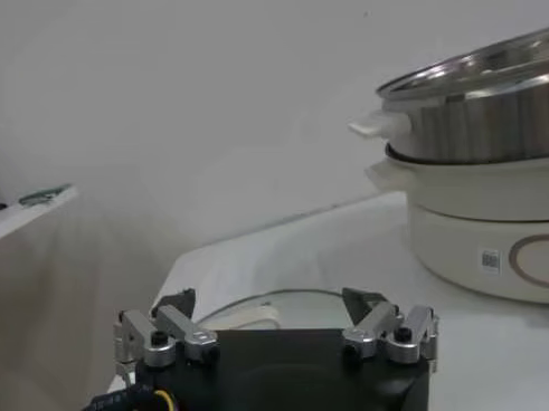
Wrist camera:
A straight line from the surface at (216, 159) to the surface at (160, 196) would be 14.1 centimetres long.
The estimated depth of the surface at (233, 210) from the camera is 75.4 centimetres.
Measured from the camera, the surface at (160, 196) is 74.4 centimetres away.
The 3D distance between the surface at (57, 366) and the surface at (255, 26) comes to 89.9 centimetres.
